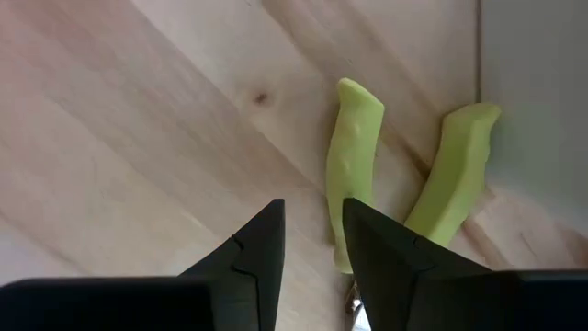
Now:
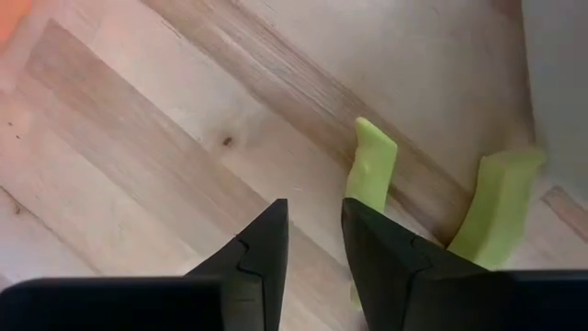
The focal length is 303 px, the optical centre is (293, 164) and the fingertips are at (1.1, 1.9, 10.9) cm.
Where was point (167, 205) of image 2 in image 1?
[173, 170]
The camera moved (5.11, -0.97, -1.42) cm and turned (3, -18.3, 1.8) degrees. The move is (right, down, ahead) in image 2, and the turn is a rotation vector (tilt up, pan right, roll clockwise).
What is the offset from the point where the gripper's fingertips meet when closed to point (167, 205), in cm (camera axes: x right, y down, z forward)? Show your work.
In image 1: (173, 170)
Lens distortion: small
Without the rotation = (173, 170) rotated by (-3, 18.3, -1.8) degrees = (276, 187)
Disparity in x = 276 - 167 = 109 px
Pixels from centre = 276 - 293 = -17 px
Depth = (focal length × move right - pixels from centre × move ahead) / disparity = (303 × 5.11 - (-17) × (-1.42)) / 109 = (1548.33 - 24.14) / 109 = 1524.19 / 109 = 14.0 cm
Right of the camera = (x - centre x) × depth / focal length = (167 - 293) × 14.0 / 303 = -5.8 cm
Down from the camera = (y - centre y) × depth / focal length = (205 - 164) × 14.0 / 303 = 1.9 cm
Offset = (right, down, depth) - fingertips = (-5.8, 1.9, 14.0) - (1.1, 1.9, 10.9) = (-6.9, 0.0, 3.1) cm
If I closed now, would that point be between the fingertips? no
